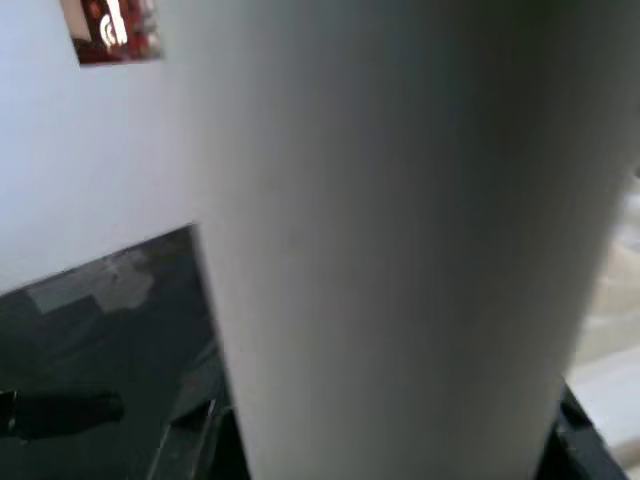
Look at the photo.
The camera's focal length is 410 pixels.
Quick one: pixel 589,430 or pixel 609,127, which is farther out from the camera?
(A) pixel 589,430
(B) pixel 609,127
(A)
Length of the straight line joining pixel 570,244 and pixel 609,127?
1.5 cm.
Estimate the camera's range to pixel 570,244.
(A) 5.2 cm
(B) 2.7 cm
(A)
Along the viewing direction, how far away is pixel 363,46?
(A) 4.1 cm
(B) 8.0 cm
(C) 2.1 cm
(D) 1.0 cm
(A)
